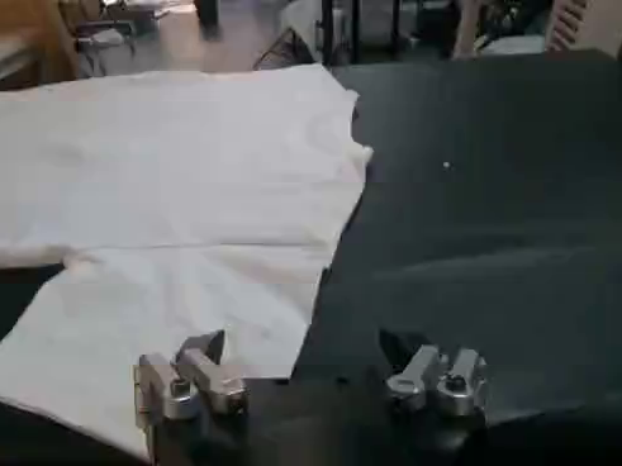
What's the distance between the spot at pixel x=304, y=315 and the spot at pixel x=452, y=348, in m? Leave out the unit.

0.092

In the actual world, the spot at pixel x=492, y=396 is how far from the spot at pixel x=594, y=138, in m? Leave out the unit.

0.365

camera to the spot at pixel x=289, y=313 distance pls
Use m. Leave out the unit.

0.268

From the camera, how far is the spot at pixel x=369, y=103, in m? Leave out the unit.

0.576

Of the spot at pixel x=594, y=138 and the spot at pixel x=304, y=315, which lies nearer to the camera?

spot at pixel x=304, y=315

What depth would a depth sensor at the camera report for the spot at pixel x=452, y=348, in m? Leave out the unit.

0.251

